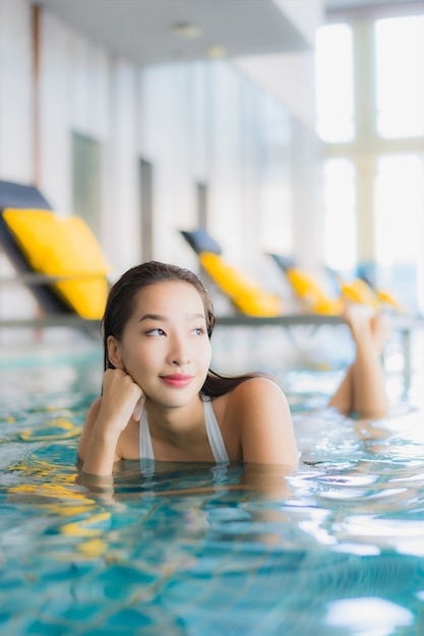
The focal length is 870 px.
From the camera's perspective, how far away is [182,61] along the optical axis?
10.3m

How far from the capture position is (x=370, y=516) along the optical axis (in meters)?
1.51

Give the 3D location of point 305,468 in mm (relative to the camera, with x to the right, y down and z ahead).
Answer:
(209, 338, 1952)

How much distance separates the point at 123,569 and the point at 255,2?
761cm

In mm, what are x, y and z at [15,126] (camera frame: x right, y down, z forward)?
(-1729, -1688, 7684)

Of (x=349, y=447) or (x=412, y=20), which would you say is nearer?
(x=349, y=447)

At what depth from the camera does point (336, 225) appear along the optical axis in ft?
54.9

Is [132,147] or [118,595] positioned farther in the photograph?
[132,147]

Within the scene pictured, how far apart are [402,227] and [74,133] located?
884cm

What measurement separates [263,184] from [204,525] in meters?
13.7

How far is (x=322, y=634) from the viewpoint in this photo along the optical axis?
3.33ft

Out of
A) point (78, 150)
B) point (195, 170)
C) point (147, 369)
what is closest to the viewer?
point (147, 369)

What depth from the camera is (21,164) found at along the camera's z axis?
780cm

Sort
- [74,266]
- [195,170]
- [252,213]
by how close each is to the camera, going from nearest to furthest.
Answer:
[74,266]
[195,170]
[252,213]

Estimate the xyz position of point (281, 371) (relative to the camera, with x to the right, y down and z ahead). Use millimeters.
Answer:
(437, 338, 5516)

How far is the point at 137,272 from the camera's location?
1.86m

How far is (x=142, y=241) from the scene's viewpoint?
10.5 metres

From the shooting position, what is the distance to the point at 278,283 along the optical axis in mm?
14914

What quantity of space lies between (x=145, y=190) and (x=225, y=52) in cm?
189

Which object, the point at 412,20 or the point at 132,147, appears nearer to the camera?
the point at 132,147

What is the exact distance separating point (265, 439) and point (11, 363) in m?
5.37

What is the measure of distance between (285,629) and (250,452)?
78 cm

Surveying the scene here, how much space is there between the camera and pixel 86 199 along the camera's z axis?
9203 mm
